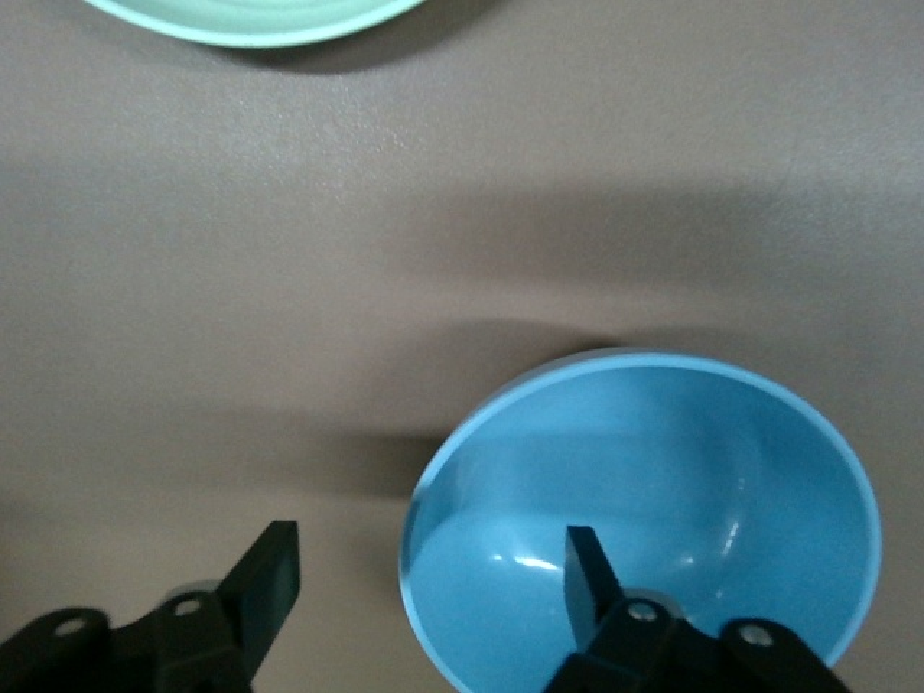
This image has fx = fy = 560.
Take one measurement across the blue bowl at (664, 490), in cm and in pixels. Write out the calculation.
Real size ≈ 13.2 cm
Edges: (402, 536), (874, 495)
Apparent size = sqrt((874 - 402)^2 + (536 - 495)^2) = 474 px
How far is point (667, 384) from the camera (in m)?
0.189
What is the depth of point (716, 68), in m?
0.169
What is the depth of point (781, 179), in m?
0.178
